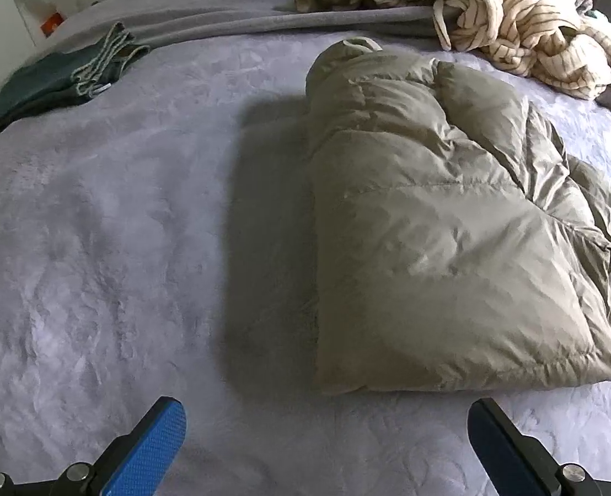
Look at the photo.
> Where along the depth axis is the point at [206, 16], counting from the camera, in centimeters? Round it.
about 53 cm
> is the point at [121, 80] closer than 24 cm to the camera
no
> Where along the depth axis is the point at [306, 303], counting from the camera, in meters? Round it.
about 0.26 m
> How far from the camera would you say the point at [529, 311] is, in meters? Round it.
about 0.15 m
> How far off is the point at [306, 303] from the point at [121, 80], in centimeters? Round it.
about 50 cm
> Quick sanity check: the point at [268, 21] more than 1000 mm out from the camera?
no
